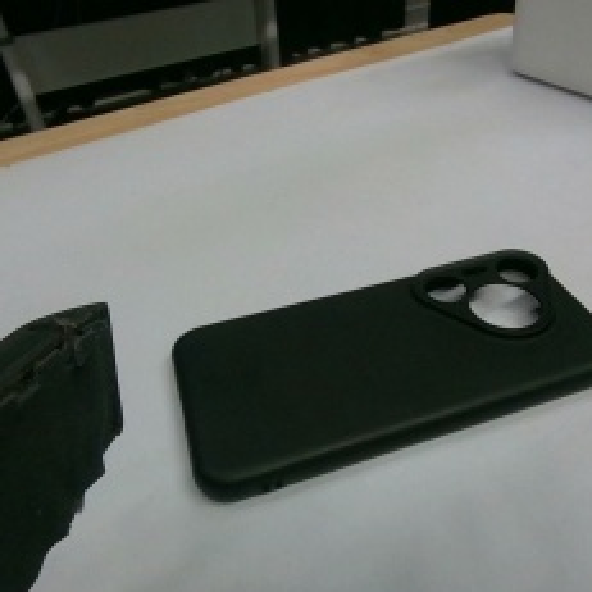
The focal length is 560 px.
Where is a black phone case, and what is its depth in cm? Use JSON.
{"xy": [324, 380], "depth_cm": 19.8}
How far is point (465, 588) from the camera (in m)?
0.152
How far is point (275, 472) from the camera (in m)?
0.172
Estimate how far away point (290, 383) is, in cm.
19.7
